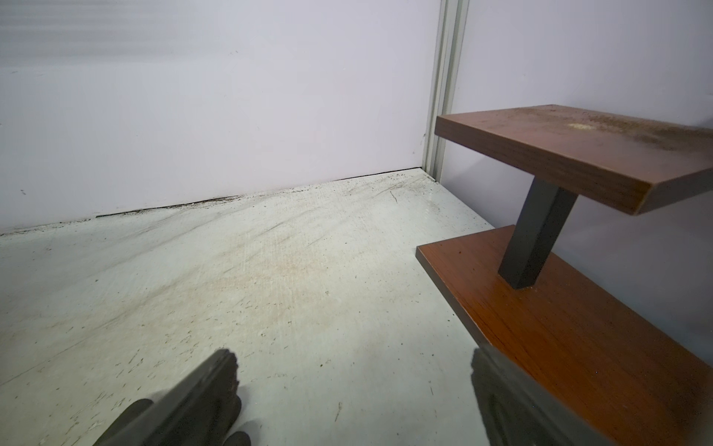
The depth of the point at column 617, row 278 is 25.2 centimeters.
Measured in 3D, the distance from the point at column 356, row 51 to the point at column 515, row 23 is 21.8 centimeters.
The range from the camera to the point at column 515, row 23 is 31.9 centimeters.
